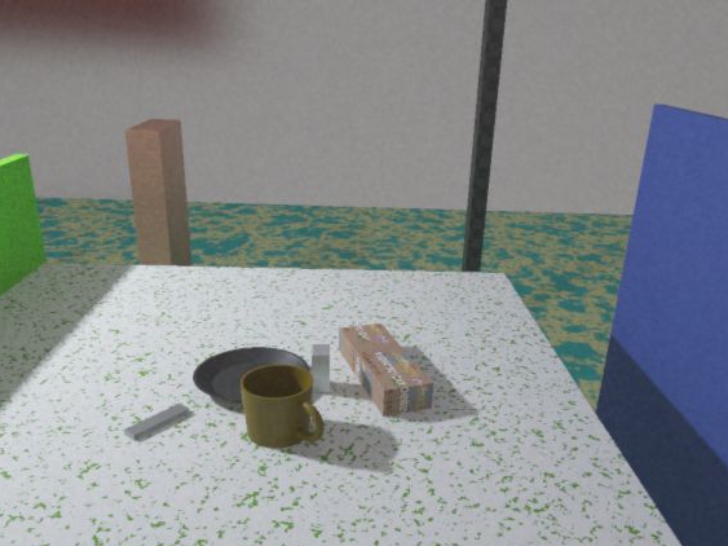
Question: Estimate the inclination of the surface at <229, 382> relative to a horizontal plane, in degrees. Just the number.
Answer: 0

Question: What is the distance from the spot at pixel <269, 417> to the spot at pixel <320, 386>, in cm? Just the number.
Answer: 14

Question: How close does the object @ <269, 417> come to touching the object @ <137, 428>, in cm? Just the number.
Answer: 8

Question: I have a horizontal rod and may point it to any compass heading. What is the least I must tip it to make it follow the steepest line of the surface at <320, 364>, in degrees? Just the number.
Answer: 90

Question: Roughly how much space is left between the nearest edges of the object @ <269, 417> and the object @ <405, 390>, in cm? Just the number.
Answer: 9

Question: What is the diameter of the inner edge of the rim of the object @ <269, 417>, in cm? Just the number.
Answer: 7

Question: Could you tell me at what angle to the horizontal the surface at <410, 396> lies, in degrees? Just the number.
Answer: 90

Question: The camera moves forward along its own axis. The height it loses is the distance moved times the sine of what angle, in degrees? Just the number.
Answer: 20

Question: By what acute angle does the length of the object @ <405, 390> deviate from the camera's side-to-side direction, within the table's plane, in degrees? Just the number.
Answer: 72

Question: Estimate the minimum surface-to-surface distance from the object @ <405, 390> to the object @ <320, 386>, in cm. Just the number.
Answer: 4

